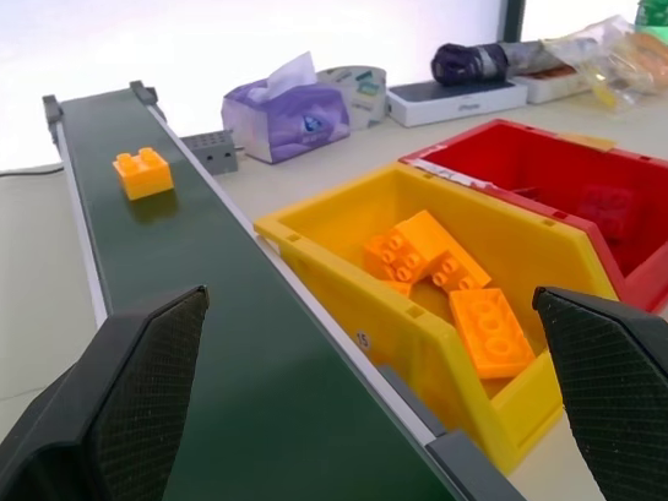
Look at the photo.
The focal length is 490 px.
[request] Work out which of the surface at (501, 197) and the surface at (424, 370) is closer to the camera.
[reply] That would be the surface at (424, 370).
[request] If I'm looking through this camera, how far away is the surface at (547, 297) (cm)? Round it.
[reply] 10 cm.
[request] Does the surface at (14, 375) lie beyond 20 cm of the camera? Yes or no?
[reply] Yes
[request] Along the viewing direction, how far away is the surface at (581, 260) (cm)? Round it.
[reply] Its depth is about 25 cm.
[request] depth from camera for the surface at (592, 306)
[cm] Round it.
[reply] Close to 9 cm.
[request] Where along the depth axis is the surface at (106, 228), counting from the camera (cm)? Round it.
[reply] The surface at (106, 228) sits about 29 cm away.
